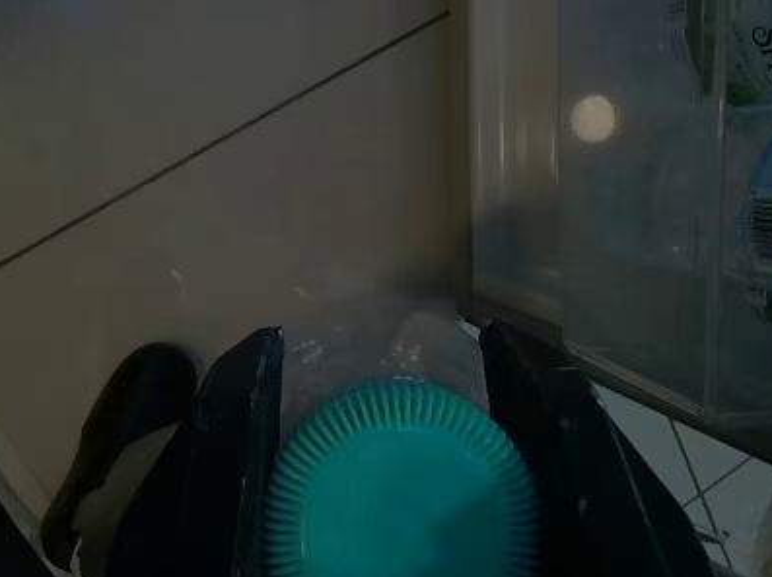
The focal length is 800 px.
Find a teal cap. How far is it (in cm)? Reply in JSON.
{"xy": [401, 531], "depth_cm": 7.9}
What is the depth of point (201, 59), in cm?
64.1
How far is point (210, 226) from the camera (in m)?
0.668
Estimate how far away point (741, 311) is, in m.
0.324
